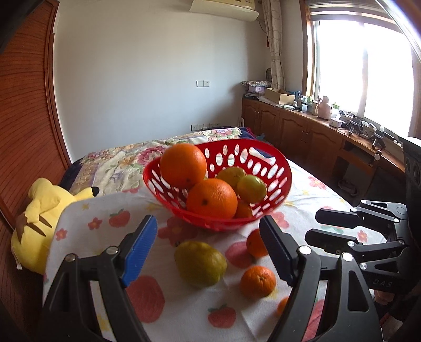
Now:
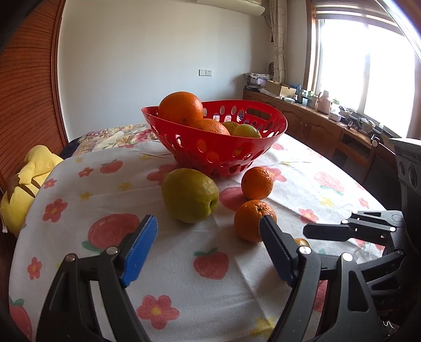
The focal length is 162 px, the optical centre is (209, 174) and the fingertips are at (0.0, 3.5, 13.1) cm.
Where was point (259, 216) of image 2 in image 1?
[261, 285]
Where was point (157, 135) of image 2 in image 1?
[162, 199]
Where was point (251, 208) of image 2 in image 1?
[254, 279]
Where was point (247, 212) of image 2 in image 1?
[251, 282]
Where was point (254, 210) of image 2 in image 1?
[256, 280]
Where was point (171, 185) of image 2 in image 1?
[184, 260]
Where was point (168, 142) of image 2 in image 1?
[173, 205]
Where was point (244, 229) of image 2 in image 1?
[248, 292]
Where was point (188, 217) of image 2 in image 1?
[201, 284]
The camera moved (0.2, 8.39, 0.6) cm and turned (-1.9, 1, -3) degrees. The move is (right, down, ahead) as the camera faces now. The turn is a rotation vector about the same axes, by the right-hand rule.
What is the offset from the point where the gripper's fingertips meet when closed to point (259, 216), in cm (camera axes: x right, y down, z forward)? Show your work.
Match in image 1: (261, 285)
Lens distortion: too large to triangulate
Estimated depth: about 14.6 cm
Right of the camera: about 4.9 cm
Down from the camera: about 4.0 cm
Offset = (right, down, depth) - fingertips = (4.9, 4.0, 14.6) - (0.0, 3.5, 13.1) = (4.9, 0.5, 1.5) cm
Between the fingers? maybe
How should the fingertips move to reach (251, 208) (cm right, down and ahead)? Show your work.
Match in image 1: (254, 279)
Lens distortion: too large to triangulate
Estimated depth: about 15.3 cm
Right of the camera: about 4.1 cm
Down from the camera: about 3.3 cm
Offset = (right, down, depth) - fingertips = (4.1, 3.3, 15.3) - (0.0, 3.5, 13.1) = (4.1, -0.2, 2.2) cm
Between the fingers? no
